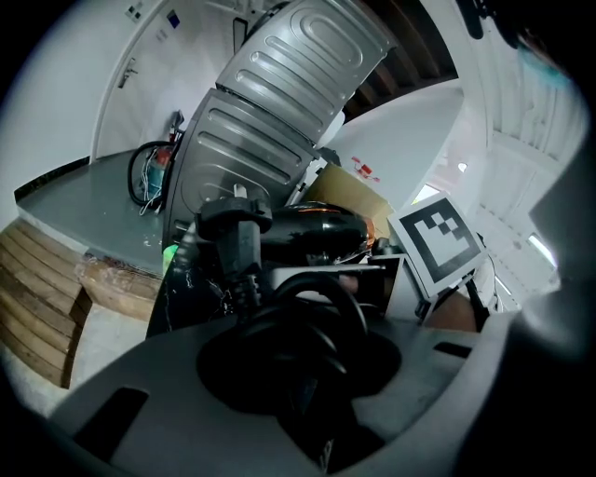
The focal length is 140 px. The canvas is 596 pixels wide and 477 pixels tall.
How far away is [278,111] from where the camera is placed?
41.7 cm

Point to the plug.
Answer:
(238, 228)

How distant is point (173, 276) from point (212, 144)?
1.676ft

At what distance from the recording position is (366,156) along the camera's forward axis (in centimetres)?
126.9

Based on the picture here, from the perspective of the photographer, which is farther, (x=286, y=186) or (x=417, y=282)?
(x=286, y=186)

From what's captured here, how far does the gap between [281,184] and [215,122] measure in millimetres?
362

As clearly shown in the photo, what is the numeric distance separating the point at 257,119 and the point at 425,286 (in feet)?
2.041

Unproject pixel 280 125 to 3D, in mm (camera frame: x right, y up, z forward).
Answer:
(-62, 432, 454)

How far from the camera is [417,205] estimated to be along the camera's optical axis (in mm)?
88

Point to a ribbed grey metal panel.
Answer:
(270, 102)

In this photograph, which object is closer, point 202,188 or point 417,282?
point 417,282

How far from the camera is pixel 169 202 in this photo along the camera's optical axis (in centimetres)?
47.9

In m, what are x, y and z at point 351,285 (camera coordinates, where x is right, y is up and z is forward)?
(0.040, -0.035, 0.098)

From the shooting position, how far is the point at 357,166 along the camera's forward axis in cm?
74.3

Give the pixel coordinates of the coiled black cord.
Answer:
(312, 311)

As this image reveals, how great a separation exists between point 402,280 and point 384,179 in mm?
1328

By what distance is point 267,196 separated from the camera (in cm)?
61.3

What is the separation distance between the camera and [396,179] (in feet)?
3.218

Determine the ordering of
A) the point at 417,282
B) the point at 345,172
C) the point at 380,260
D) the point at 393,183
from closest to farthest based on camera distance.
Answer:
the point at 417,282 < the point at 380,260 < the point at 345,172 < the point at 393,183

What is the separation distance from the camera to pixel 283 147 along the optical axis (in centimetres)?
51.0
